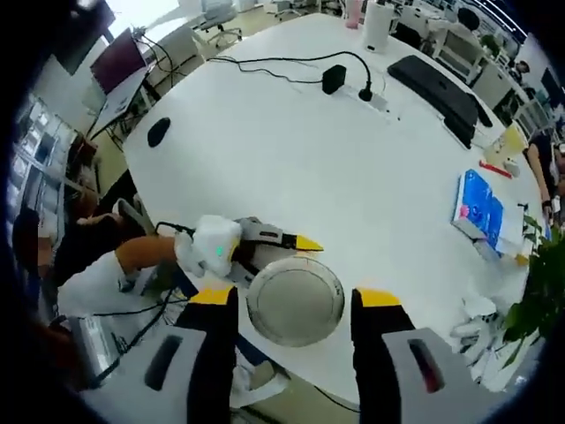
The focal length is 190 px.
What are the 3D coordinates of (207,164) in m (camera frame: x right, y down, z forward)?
(-0.195, -0.091, 0.383)

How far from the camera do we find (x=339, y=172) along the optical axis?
0.353 meters

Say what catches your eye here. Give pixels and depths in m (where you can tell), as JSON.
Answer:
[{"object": "round pale cup lid", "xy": [296, 299], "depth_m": 0.094}, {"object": "blue packet", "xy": [476, 205]}, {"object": "black keyboard", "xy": [437, 87]}, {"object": "mouse", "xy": [158, 131], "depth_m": 0.413}, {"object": "white table", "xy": [291, 151], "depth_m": 0.373}]

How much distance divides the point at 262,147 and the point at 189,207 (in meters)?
0.205

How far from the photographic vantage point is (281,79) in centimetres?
43.9

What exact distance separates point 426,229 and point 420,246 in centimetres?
3.9

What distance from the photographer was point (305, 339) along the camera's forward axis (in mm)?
88

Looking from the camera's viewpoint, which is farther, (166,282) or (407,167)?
(166,282)

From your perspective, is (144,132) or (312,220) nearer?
(312,220)

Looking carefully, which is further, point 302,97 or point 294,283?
point 302,97

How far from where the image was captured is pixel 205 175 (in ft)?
1.234

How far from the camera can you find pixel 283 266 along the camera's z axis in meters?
0.101

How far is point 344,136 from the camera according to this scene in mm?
374

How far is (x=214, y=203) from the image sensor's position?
35.7 cm

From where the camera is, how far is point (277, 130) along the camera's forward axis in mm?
390

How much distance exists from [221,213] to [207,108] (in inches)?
12.45

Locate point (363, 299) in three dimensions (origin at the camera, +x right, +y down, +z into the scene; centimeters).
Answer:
(3.8, 5.1, 8.7)

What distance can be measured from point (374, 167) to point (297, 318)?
338 millimetres
